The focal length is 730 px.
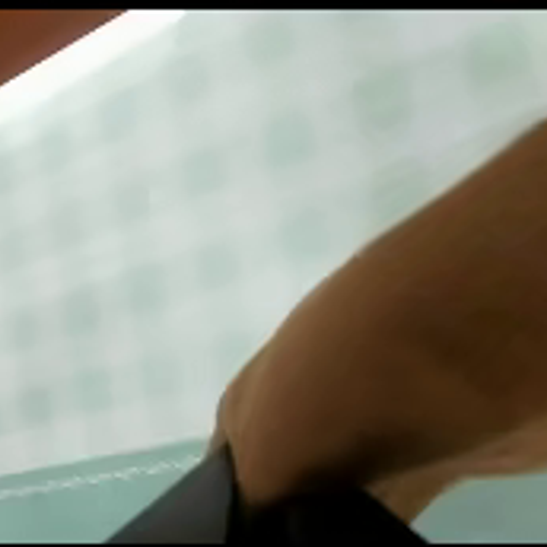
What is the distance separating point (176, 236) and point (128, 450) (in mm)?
200

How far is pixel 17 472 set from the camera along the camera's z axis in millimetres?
724

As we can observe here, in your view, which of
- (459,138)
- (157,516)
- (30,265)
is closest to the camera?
(157,516)

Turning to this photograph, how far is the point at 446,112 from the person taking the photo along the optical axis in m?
0.517

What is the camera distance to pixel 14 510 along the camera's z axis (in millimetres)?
725

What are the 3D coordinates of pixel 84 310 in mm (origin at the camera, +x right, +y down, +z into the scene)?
(-176, 34, 673)

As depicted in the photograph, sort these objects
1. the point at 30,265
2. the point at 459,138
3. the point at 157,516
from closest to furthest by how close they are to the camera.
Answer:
the point at 157,516, the point at 459,138, the point at 30,265

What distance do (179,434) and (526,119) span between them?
0.369m

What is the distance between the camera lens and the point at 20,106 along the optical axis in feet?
2.347

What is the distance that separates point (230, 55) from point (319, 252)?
0.180 metres

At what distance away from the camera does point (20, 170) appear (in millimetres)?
713

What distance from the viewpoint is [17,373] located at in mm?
718

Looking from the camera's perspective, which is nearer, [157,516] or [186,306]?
[157,516]

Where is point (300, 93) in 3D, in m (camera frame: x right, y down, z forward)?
(0.021, -0.138, 0.571)

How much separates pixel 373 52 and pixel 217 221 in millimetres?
178

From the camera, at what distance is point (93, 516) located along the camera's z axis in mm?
674

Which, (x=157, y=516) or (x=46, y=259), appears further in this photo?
(x=46, y=259)

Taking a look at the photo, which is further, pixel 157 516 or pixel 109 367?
pixel 109 367

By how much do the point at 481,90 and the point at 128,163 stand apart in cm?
30.6

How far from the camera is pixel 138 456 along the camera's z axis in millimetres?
646

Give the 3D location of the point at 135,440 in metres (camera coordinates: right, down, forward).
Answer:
(-0.125, 0.151, 0.648)

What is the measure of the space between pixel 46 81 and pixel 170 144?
0.163 m

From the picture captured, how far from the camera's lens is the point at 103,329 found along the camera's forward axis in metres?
0.663
